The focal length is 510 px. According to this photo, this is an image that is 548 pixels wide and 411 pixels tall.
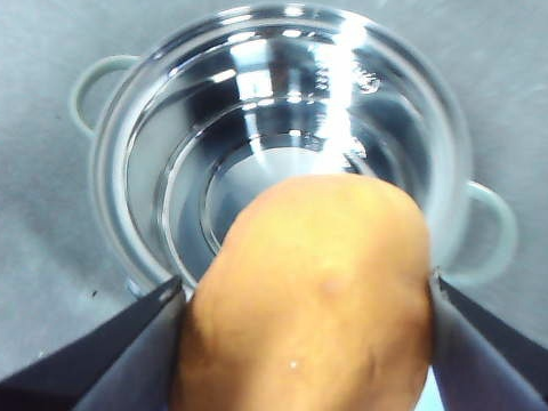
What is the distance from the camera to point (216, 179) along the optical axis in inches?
17.33

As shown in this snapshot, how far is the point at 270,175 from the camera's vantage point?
45.9 cm

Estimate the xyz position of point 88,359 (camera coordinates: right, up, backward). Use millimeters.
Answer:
(-31, -26, -91)

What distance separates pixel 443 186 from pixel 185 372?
9.37 inches

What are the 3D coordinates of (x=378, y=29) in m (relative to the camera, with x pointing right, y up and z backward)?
(0.070, 0.119, -0.340)

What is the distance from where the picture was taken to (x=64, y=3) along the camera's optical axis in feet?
1.803

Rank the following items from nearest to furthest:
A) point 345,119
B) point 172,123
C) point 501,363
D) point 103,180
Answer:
point 501,363, point 103,180, point 172,123, point 345,119

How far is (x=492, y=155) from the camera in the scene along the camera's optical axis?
0.459 m

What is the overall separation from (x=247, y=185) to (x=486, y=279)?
21.6 centimetres

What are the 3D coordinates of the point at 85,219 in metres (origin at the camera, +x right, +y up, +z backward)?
(-0.163, -0.012, -0.459)

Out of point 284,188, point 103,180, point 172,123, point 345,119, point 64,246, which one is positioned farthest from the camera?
point 64,246

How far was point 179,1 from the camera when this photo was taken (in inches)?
21.38

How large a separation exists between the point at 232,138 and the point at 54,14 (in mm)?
260

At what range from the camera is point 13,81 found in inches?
20.36

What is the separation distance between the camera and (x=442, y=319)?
11.5cm

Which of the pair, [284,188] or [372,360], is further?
[284,188]

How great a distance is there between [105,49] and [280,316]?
48.8cm

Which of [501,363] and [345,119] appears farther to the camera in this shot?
[345,119]

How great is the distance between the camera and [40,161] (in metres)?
0.483

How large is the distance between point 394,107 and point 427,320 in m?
0.271

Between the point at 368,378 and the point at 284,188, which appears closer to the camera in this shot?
the point at 368,378

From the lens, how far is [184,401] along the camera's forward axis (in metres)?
0.112
